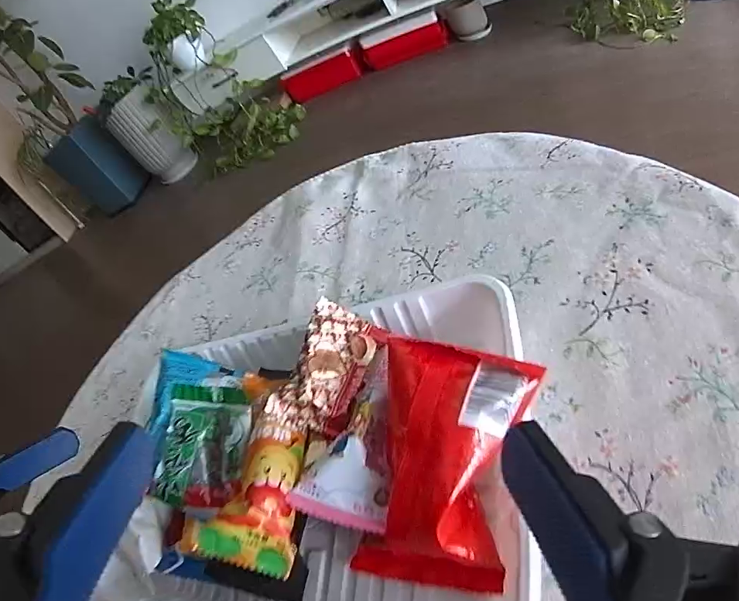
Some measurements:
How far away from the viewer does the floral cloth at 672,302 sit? 22.5 centimetres.
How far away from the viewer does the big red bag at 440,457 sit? 18.3 centimetres.
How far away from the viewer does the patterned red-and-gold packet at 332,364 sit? 25.5 centimetres.
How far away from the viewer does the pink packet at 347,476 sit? 20.7 centimetres.
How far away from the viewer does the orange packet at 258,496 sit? 19.6 centimetres.
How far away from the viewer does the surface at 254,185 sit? 173.5 centimetres.
